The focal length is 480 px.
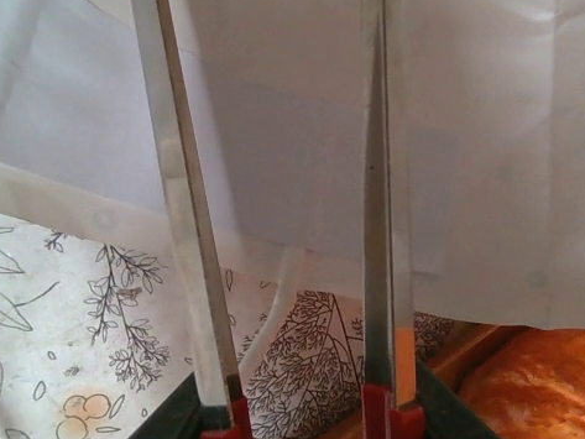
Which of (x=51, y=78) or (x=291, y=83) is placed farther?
(x=291, y=83)

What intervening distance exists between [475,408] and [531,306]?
0.055 m

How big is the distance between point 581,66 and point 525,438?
168 mm

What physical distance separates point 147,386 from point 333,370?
73mm

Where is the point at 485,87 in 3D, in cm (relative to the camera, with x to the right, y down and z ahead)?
(8.3, -5.7, 20.4)

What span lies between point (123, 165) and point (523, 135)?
0.172 m

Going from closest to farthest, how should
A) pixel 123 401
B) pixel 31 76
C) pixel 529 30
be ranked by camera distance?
pixel 31 76, pixel 123 401, pixel 529 30

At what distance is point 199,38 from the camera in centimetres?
15.0

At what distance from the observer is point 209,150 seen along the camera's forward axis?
0.513ft

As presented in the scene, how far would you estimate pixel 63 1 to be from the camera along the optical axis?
131 mm

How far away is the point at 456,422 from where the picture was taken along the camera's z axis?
0.064 m

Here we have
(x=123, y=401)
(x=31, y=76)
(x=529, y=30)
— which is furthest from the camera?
(x=529, y=30)

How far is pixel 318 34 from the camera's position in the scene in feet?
0.551

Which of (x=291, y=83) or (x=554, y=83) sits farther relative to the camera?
(x=554, y=83)

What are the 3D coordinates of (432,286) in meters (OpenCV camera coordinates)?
(0.061, 0.029, 0.211)

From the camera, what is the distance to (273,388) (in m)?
0.181

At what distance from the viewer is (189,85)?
5.92 inches

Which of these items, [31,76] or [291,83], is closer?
[31,76]

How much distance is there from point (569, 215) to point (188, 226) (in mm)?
205

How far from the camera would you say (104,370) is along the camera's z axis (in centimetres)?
15.0

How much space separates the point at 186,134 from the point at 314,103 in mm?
101

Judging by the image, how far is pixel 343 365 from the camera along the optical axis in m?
0.195

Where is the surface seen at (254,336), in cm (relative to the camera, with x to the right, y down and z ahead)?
(-1.4, 4.2, 17.4)
